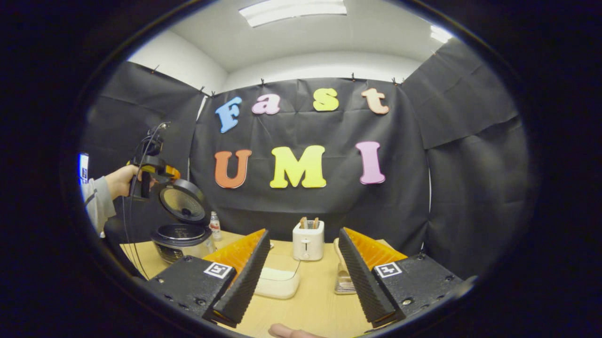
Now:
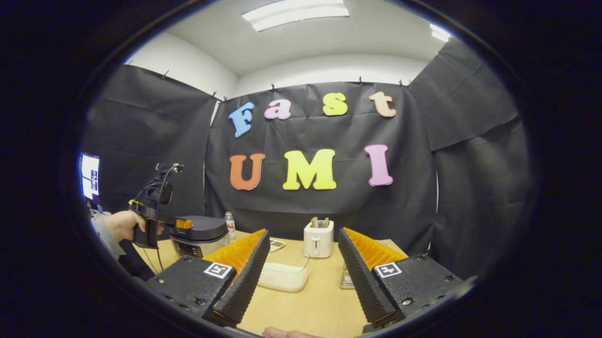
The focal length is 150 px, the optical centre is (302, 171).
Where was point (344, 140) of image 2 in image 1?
[334, 137]
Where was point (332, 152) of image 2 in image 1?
[321, 148]
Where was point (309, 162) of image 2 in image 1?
[298, 159]
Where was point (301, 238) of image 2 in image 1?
[290, 240]
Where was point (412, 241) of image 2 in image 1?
[405, 241]
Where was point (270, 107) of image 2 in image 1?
[258, 102]
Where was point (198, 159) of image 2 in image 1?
[183, 156]
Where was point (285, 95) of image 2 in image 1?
[275, 90]
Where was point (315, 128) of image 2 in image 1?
[304, 124]
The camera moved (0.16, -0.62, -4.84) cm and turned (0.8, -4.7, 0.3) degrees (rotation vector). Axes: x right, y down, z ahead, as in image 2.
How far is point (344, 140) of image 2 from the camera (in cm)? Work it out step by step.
In image 1: (334, 137)
Lens distortion: too large to triangulate
Depth by eye ≈ 102.2 cm
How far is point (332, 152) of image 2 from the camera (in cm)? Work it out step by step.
In image 1: (321, 148)
Lens distortion: small
Corrected for the turn = (321, 148) rotated by (-0.8, 4.7, -0.3) degrees = (333, 150)
Shift in y = 150 - 152 = -2 px, too small to triangulate
Depth by eye ≈ 101.9 cm
